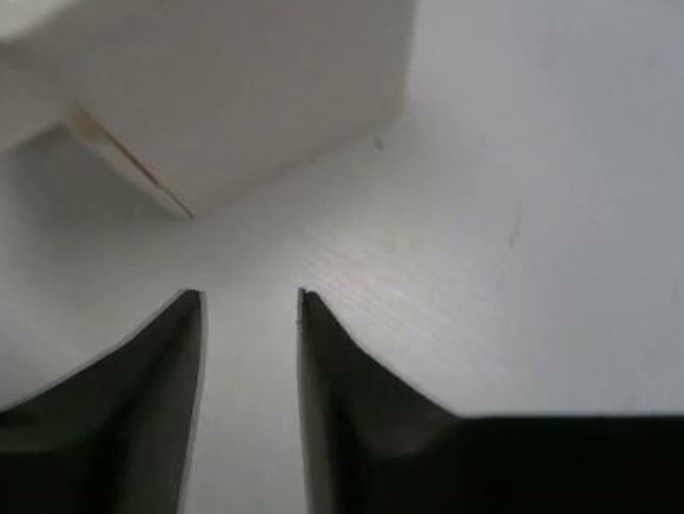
est. distance the point at (71, 273) to the point at (565, 231) (centimeters) ... 34.5
real distance the point at (505, 370) to the point at (172, 490) (centimeters) ... 33.5
the point at (225, 377) distance from the point at (665, 251) (centimeters) ... 30.1
distance from camera to the point at (565, 231) (centimeters) ... 43.8
distance camera to the point at (505, 370) (centimeters) ... 42.2
